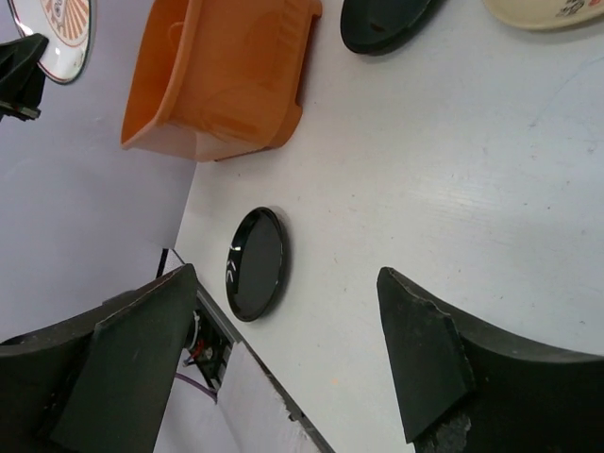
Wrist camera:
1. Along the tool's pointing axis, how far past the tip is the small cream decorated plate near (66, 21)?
About 329 millimeters along the axis.
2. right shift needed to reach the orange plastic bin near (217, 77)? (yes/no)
No.
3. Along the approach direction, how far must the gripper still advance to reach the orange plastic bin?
I'd say 302 millimeters.
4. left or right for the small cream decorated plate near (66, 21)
Left!
